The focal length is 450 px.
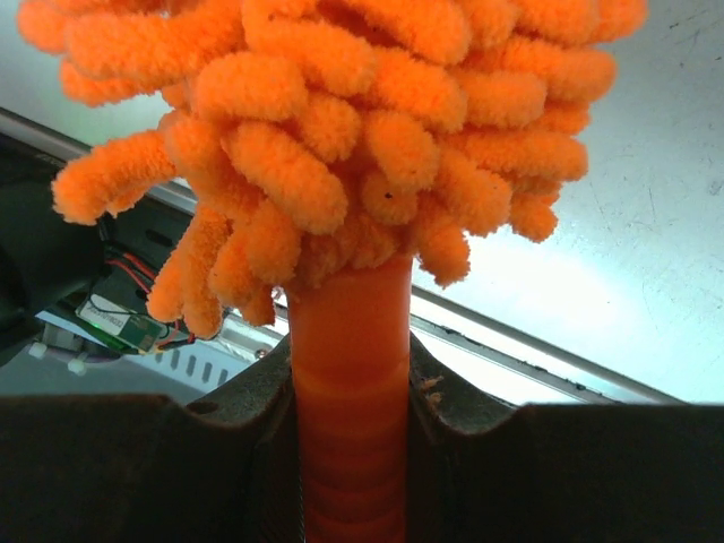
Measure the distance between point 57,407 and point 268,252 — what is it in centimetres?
3.6

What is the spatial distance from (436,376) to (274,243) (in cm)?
5.0

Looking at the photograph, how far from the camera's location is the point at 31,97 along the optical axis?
0.752 feet

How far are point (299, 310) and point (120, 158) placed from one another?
0.123ft

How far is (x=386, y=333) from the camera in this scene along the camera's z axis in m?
0.08

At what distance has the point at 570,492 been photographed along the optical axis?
0.105 feet

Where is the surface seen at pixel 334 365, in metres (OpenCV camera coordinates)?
(-0.005, 0.016, 0.080)

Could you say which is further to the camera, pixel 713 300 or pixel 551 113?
pixel 713 300

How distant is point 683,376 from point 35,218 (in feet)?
1.10

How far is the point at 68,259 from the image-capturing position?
219 mm

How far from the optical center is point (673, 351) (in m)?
0.23

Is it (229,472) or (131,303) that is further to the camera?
(131,303)

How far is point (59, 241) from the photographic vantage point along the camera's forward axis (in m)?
0.21

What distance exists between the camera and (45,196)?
21.8cm

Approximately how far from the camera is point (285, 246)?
0.214 feet

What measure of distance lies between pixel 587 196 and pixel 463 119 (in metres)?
0.17

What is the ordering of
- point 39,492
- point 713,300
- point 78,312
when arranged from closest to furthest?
point 39,492 → point 713,300 → point 78,312

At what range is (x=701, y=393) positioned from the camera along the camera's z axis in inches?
9.44

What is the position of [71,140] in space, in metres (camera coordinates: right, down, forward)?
(-0.155, -0.073, 0.238)

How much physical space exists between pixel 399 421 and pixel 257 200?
1.96 inches

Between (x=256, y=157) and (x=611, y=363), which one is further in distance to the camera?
(x=611, y=363)

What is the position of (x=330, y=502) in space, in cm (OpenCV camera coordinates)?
(-0.6, 4.7, 9.2)

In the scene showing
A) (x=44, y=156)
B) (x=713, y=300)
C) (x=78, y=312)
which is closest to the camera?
(x=713, y=300)
